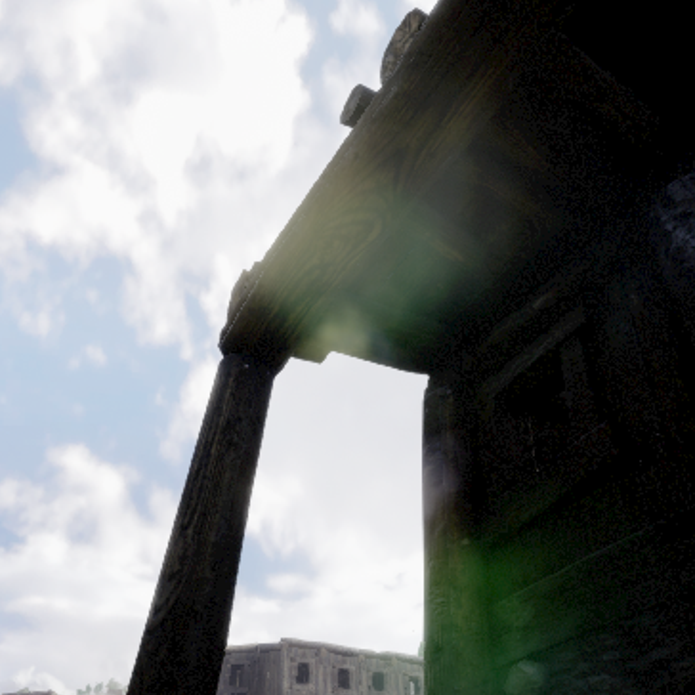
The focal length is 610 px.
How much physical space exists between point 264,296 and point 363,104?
1340mm

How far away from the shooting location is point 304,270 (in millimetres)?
3945

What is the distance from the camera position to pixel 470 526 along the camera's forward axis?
459 cm

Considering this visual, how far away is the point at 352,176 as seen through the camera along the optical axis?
11.6 ft

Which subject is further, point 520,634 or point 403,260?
point 403,260

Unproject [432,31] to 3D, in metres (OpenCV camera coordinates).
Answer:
(0.41, -1.50, 3.08)

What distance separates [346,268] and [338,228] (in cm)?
30

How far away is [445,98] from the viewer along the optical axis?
315 centimetres

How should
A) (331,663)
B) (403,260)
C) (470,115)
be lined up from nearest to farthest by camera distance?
(470,115) < (403,260) < (331,663)

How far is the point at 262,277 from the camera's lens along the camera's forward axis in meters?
4.16

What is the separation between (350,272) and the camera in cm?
400

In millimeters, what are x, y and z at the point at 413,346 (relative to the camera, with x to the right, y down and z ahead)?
(623, 3, 5739)

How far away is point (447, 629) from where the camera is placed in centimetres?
410

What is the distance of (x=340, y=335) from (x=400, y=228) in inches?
47.1

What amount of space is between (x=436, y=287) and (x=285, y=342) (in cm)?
163

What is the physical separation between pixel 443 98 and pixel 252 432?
2336 millimetres

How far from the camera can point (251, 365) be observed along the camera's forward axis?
4.42 meters

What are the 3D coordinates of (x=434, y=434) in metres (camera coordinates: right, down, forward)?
(0.76, 0.76, 5.24)

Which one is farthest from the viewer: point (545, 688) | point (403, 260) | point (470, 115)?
point (403, 260)

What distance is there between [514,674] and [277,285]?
2.93 metres

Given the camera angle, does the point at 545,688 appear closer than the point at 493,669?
Yes

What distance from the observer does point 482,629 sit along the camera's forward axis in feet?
13.4
